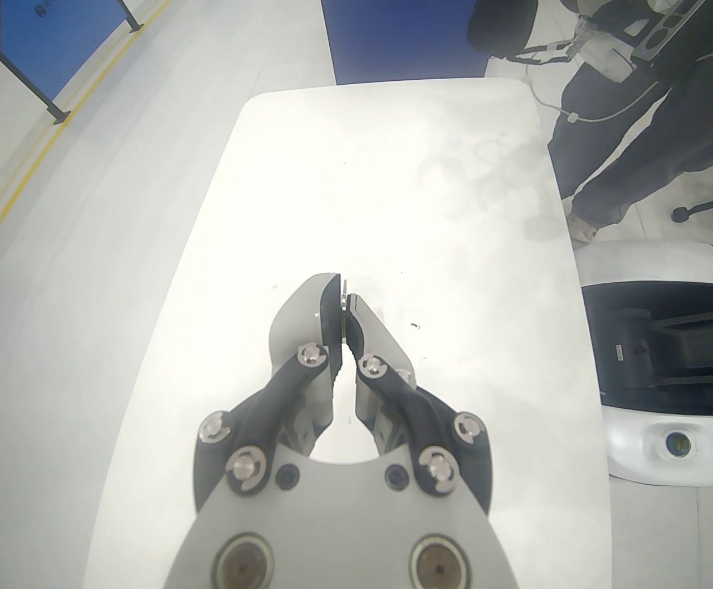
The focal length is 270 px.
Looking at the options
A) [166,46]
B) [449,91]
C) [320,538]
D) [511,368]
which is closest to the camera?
[320,538]

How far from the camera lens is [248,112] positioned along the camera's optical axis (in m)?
0.572

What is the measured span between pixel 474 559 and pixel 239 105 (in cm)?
223.3

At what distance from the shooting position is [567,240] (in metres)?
0.360

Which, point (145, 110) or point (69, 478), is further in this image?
point (145, 110)

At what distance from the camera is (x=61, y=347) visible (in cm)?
122.4

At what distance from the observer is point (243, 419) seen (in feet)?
0.243

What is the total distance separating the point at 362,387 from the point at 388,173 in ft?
1.446

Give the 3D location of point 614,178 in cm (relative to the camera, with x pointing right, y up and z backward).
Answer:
(70.9, 30.6, -65.0)

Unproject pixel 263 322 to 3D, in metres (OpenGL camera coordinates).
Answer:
(-0.119, -0.039, -0.381)

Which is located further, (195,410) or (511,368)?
(195,410)

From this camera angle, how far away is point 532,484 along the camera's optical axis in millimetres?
265

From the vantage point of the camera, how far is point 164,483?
1.039ft

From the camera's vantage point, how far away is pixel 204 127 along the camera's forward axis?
1677 mm

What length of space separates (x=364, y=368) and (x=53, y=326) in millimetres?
1943

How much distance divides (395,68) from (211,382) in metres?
0.838

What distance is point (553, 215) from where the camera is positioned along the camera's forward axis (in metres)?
0.377

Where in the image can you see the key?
(344,301)
